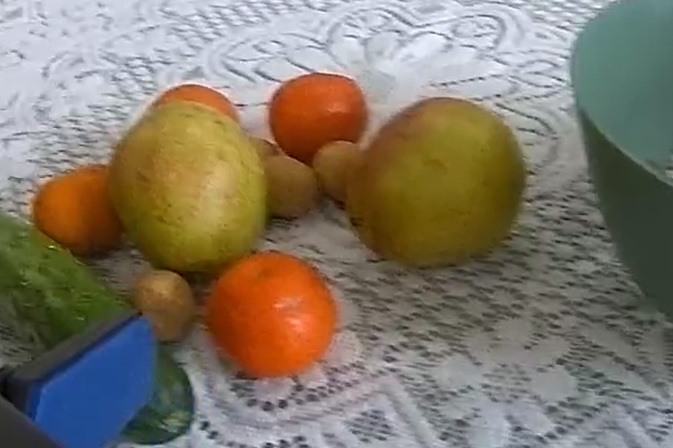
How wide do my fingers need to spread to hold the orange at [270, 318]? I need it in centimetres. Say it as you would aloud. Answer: four centimetres
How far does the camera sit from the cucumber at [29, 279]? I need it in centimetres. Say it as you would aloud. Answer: twenty-six centimetres
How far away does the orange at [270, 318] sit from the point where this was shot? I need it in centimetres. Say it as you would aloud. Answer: twenty-five centimetres
